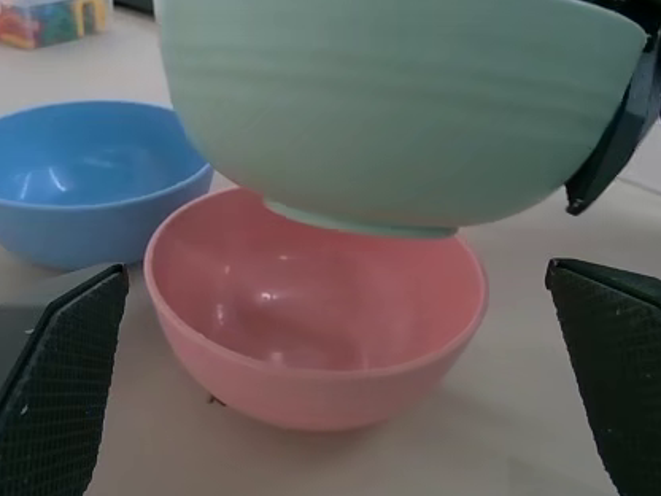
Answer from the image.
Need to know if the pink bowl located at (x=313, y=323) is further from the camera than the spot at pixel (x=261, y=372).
Yes.
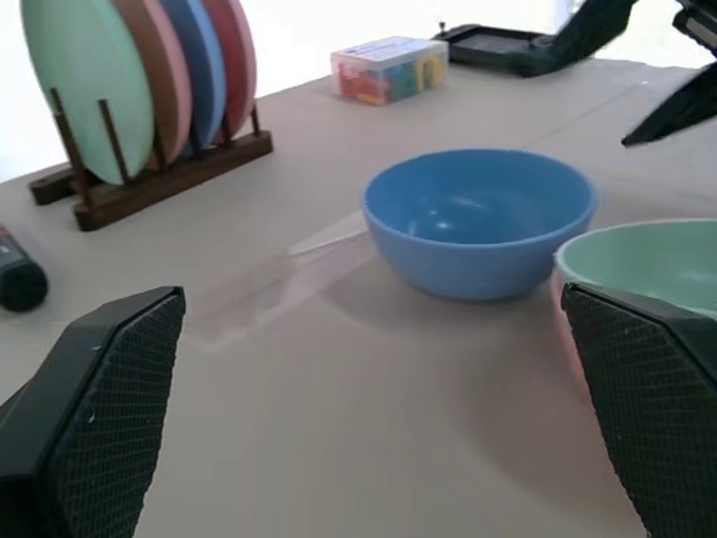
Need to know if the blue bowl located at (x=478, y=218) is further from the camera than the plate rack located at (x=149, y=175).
No.
